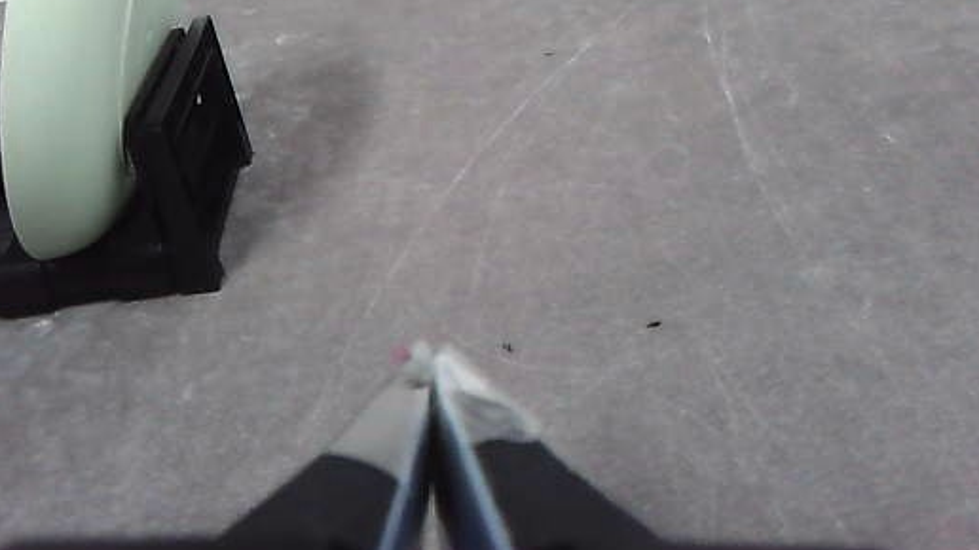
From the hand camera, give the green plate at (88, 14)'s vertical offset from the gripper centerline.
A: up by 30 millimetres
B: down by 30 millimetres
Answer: A: up by 30 millimetres
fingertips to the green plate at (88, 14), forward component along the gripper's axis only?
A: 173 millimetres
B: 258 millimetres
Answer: A: 173 millimetres
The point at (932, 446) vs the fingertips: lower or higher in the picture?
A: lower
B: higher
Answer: A: lower
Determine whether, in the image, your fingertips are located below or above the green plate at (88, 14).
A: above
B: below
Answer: B: below
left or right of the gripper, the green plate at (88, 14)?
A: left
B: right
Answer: A: left
